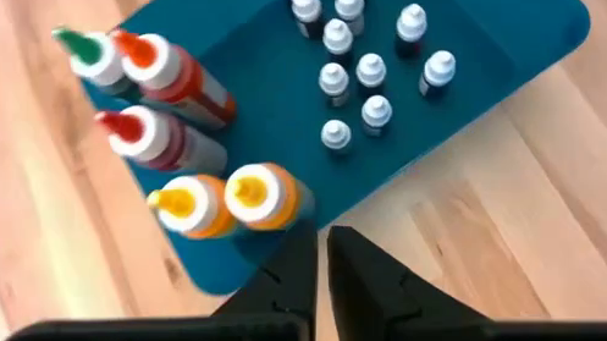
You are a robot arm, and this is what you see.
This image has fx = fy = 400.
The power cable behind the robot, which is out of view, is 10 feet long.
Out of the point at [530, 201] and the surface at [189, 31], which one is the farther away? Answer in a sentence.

The surface at [189, 31] is farther.

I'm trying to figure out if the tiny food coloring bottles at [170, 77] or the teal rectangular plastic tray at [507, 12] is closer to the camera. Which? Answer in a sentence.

That's the tiny food coloring bottles.

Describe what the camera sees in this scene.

A flat teal surface with rounded corners lies on light wood and holds two groups of bottles. The larger bottles have colorful pointed tips, and the smaller ones have white caps. Dark gripper parts show at the bottom of the view.

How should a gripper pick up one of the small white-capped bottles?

Grip it gently around the sides and keep it upright so it doesn't knock over the bottles nearby.

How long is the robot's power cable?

The power cable is 10 feet long.

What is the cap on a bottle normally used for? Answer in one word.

Sealing

